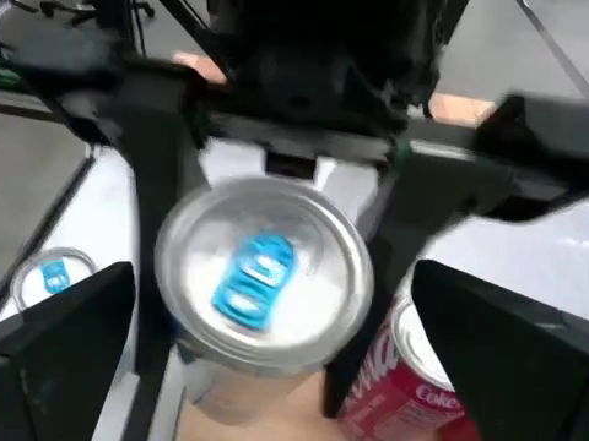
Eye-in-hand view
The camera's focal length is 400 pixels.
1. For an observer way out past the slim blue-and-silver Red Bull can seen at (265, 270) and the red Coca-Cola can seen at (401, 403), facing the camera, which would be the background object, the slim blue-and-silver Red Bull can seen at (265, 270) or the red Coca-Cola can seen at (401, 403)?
the slim blue-and-silver Red Bull can
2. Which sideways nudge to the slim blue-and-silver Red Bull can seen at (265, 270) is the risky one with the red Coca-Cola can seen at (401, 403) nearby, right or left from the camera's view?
right
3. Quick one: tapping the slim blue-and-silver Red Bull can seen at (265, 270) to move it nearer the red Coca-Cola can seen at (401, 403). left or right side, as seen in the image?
left
